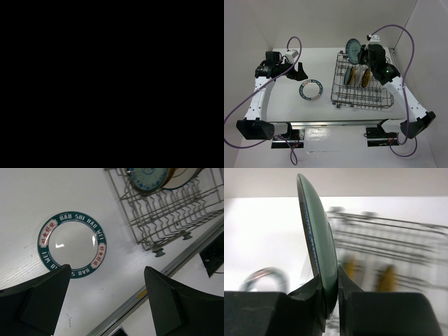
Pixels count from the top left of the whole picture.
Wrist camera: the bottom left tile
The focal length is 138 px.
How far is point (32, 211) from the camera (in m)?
0.343
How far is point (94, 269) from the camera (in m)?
0.385
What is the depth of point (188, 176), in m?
0.386
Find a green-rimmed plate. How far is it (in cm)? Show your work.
Pixel: (71, 244)
Endpoints: (39, 231), (104, 255)
Size in pixels = √((104 - 39)² + (255 - 231)²) = 69 px
Physical size ≈ 17.8 cm
Depth = focal length · physical size / size in pixels = 138 · 17.8 / 69 = 35.6 cm
